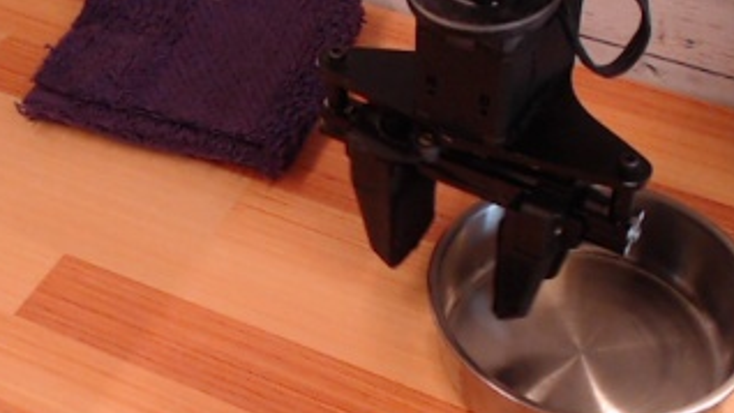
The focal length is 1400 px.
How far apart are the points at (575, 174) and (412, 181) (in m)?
0.067
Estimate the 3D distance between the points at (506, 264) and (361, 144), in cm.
5.5
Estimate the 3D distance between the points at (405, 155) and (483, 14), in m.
0.073
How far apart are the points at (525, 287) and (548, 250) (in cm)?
1.9
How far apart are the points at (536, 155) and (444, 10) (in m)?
0.052
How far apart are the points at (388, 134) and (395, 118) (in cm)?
0.5
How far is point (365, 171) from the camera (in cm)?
41.6
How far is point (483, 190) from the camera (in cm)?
40.5
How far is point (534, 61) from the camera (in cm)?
37.7
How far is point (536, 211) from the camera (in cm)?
38.5
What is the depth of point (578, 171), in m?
0.374
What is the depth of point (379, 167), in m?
0.410
